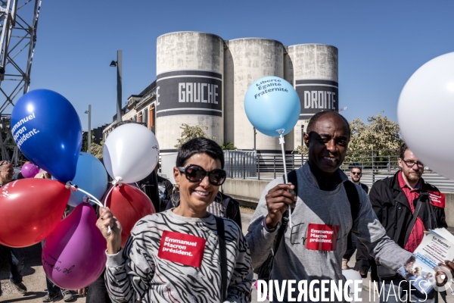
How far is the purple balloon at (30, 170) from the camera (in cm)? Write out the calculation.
Endpoints: (20, 170), (39, 170)
Actual span ~ 35.6 cm
Span in the image = 39 - 20 = 19 px
Focal length ~ 390 px
Distance from the camera = focal length * actual span / span in the image = 390 * 35.6 / 19 = 730.7 cm
